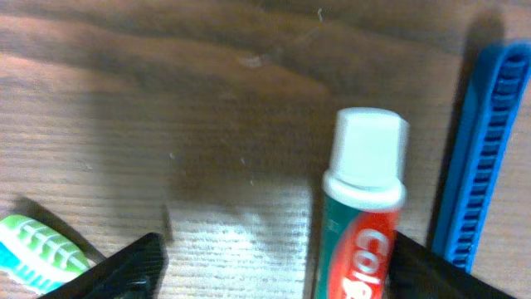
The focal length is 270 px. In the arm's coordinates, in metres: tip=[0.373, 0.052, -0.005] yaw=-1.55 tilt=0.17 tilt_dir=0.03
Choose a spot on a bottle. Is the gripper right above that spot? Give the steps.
Bottle: pixel (363, 188)
Going straight down, the gripper lands at: (265, 233)
Gap right in the picture ~ 0.031 m
Gap up in the picture ~ 0.023 m
Picture right, in the arm's axes = (cos(yaw), sin(yaw)) = (cos(-1.55), sin(-1.55)) = (0.021, -1.000)
Picture up, in the arm's axes = (-sin(yaw), cos(yaw)) = (1.000, 0.021)
Move = gap right * picture right + gap up * picture up = 0.031 * (0.021, -1.000) + 0.023 * (1.000, 0.021) = (0.024, -0.031) m
New position = tip + move = (0.373, 0.052) + (0.024, -0.031) = (0.397, 0.021) m
Distance to move = sqrt(0.024**2 + (-0.031)**2) = 0.039 m
Lined up (within 0.02 m)? 0.039 >= 0.02, so no
